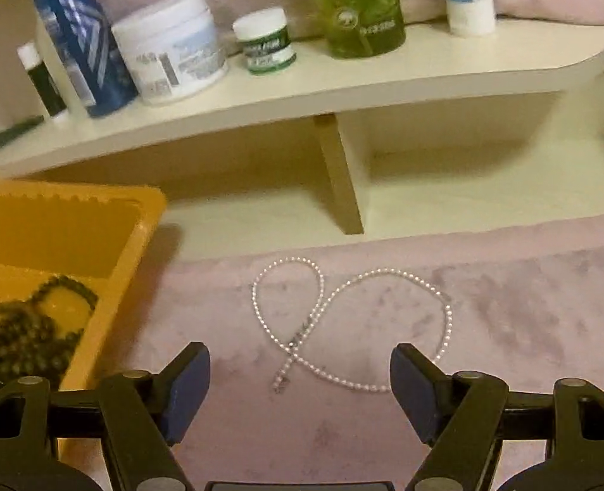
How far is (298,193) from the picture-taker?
0.345 m

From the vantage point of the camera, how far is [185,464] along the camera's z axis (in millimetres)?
200

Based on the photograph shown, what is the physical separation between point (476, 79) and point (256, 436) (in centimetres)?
19.6

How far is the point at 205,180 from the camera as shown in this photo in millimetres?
395

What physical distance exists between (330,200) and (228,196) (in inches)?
3.42

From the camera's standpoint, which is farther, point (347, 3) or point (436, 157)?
point (436, 157)

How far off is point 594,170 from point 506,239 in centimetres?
10.2

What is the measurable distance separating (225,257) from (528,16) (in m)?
0.247

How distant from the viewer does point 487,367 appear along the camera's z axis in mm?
197

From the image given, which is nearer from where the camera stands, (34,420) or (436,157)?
(34,420)

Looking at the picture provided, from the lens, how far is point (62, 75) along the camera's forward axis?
0.328m

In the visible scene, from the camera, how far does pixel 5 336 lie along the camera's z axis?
0.256 meters

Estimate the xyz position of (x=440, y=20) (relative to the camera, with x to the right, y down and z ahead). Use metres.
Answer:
(0.088, -0.141, 0.265)

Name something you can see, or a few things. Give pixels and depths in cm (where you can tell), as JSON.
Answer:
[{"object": "pink cloth", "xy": [585, 308], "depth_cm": 20.1}, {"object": "pearl necklace", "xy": [351, 308]}]

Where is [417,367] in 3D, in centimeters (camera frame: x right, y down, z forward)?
(2.8, 2.9, 11.0)

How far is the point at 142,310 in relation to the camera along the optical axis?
0.289m

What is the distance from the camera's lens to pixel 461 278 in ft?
0.787

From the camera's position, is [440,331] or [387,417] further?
[440,331]
